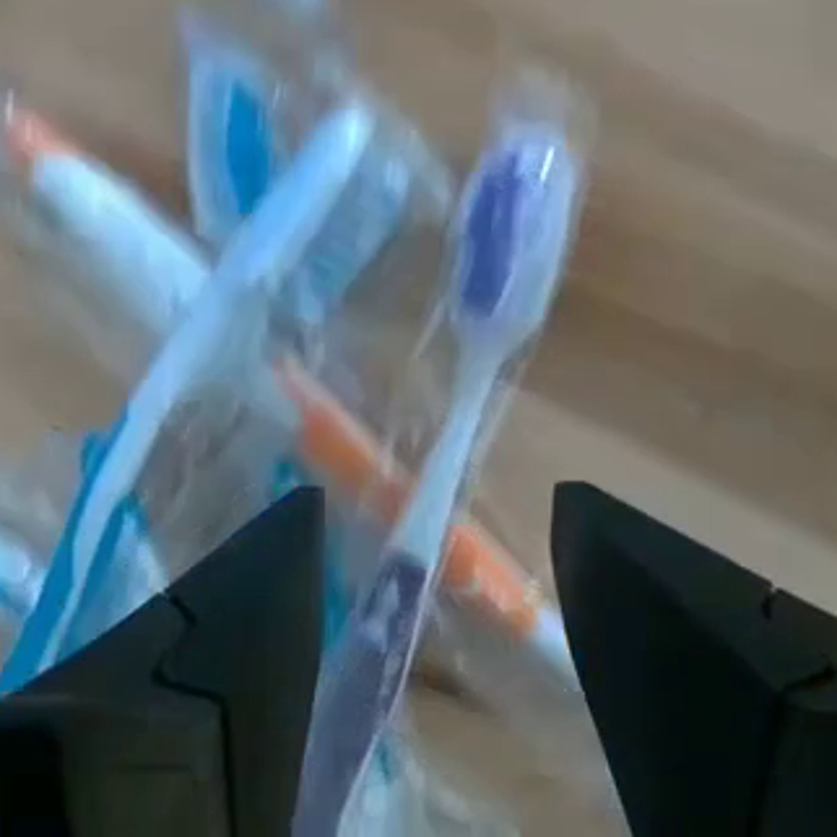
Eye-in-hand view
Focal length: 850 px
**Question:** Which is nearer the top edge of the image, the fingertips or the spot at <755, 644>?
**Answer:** the fingertips

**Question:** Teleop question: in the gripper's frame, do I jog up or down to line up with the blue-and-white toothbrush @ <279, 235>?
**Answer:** up

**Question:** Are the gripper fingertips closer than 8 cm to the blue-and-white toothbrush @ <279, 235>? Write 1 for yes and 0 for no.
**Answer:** 1

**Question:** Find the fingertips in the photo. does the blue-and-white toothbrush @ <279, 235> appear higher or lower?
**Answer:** higher

